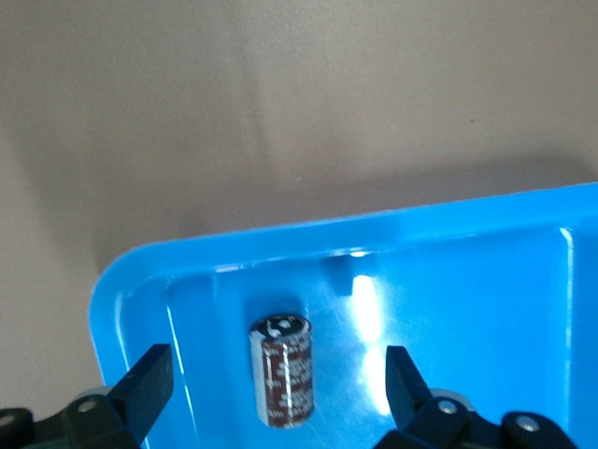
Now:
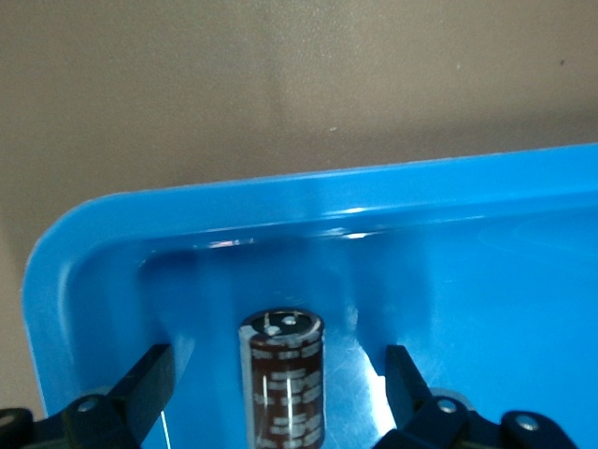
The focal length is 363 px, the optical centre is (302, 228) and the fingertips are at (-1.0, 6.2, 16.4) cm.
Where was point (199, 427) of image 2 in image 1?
[219, 406]
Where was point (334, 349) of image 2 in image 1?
[318, 343]
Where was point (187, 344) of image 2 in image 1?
[206, 345]
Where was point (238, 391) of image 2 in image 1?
[249, 378]
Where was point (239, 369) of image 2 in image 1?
[250, 361]
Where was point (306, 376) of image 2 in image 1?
[303, 363]
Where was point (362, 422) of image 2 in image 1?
[339, 396]
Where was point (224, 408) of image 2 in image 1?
[237, 390]
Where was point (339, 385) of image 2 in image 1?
[322, 370]
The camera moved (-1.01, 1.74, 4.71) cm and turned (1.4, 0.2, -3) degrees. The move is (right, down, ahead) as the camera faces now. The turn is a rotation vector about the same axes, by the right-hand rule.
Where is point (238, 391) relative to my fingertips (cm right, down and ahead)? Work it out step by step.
In image 1: (249, 378)
Lens distortion: small
Corrected for the turn = (249, 378) rotated by (-1.4, -0.2, 3) degrees = (239, 386)
Disparity in y = 386 - 391 = -5 px, too small to triangulate
Depth by eye ≈ 14.9 cm
Right of the camera = (x - centre x) × depth / focal length = (238 - 302) × 14.9 / 363 = -2.6 cm
Down from the camera = (y - centre y) × depth / focal length = (391 - 228) × 14.9 / 363 = 6.7 cm
Offset = (right, down, depth) - fingertips = (-2.6, 6.7, 14.9) - (-1.0, 6.2, 16.4) = (-1.6, 0.5, -1.5) cm
Between the fingers? yes
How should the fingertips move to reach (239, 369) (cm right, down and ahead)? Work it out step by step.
In image 1: (250, 361)
Lens distortion: small
Corrected for the turn = (250, 361) rotated by (-1.4, -0.2, 3) degrees = (241, 368)
Disparity in x = 241 - 239 = 2 px, too small to triangulate
Depth by eye ≈ 14.7 cm
Right of the camera = (x - centre x) × depth / focal length = (239 - 302) × 14.7 / 363 = -2.6 cm
Down from the camera = (y - centre y) × depth / focal length = (369 - 228) × 14.7 / 363 = 5.7 cm
Offset = (right, down, depth) - fingertips = (-2.6, 5.7, 14.7) - (-1.0, 6.2, 16.4) = (-1.6, -0.5, -1.7) cm
Between the fingers? yes
